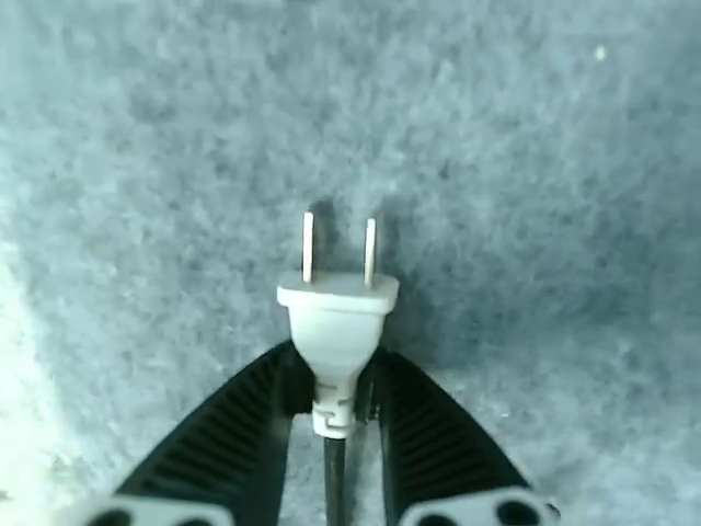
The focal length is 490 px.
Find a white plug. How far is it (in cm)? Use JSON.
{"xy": [337, 319], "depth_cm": 10.6}
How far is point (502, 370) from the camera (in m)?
0.120
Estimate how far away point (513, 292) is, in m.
0.112
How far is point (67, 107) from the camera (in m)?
0.101
